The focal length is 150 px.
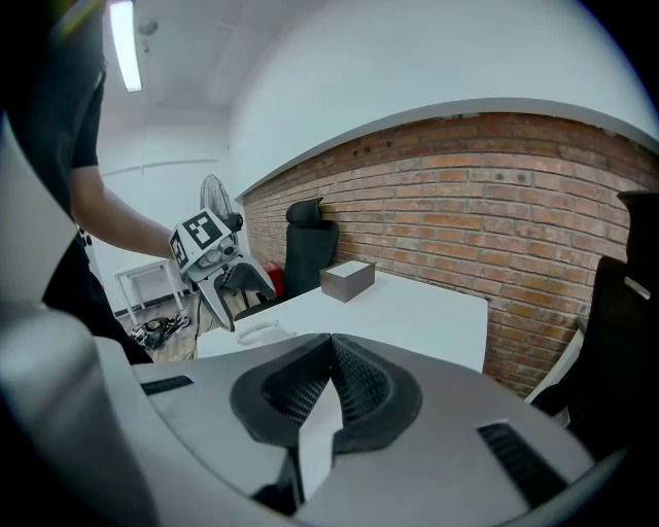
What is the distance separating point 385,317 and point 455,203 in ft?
1.668

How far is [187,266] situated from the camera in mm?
185

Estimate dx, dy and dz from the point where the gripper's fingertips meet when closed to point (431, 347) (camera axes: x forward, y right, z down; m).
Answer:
(0.208, 0.259, 0.170)

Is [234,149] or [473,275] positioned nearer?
[473,275]

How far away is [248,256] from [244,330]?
27.4 cm

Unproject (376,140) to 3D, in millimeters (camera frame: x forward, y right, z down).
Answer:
(649, 229, -580)

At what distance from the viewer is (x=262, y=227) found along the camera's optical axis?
6.456 feet

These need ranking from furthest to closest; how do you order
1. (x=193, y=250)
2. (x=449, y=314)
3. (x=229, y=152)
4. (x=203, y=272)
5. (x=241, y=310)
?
(x=229, y=152) → (x=241, y=310) → (x=449, y=314) → (x=203, y=272) → (x=193, y=250)

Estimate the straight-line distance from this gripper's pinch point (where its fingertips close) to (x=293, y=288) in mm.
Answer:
1055

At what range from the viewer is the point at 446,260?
1.853ft

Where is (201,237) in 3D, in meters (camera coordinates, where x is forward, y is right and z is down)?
(0.202, -0.201, -0.032)

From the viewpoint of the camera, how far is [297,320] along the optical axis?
18.41 inches

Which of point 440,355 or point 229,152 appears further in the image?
point 229,152

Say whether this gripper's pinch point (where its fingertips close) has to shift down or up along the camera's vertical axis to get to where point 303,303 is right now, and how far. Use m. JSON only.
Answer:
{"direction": "down", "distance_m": 0.118}

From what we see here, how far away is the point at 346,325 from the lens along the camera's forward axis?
0.434 m

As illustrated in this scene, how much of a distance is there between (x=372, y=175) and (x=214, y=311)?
0.820 metres

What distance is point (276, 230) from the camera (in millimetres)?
1654

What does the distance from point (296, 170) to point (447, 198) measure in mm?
1098

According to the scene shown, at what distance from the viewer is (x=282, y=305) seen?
55.3 cm

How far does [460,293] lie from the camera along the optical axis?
505 mm

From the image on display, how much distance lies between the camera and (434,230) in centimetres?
57.9

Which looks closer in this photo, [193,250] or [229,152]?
[193,250]

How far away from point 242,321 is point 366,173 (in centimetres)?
85.7

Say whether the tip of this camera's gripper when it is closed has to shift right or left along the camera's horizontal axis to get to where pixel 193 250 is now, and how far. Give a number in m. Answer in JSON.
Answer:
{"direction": "left", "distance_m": 0.194}

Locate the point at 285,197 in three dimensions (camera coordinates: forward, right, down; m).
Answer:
(1.360, -0.410, -0.560)

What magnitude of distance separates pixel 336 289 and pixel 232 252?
0.389 metres

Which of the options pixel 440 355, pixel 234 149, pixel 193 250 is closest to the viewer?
pixel 193 250
